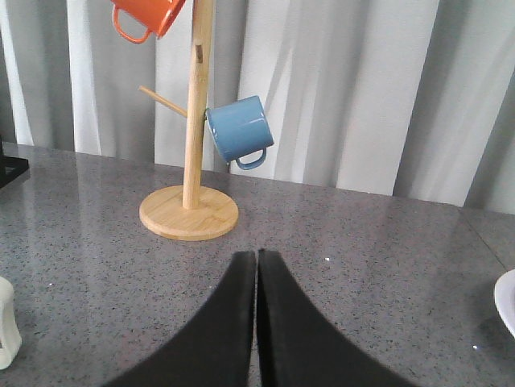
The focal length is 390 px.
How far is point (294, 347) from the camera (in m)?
0.067
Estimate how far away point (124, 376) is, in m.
0.060
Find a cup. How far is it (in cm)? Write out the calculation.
Position in the image: (238, 125)
Opposite edges: (215, 143), (268, 126)
Apparent size = sqrt((268 - 215)**2 + (143 - 126)**2) = 56 px
Actual size ~ 6.6 cm
Depth = focal length * actual size / apparent size = 390 * 6.6 / 56 = 46.0 cm
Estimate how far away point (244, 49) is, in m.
0.603
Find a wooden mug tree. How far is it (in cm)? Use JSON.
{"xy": [190, 211], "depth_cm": 52.5}
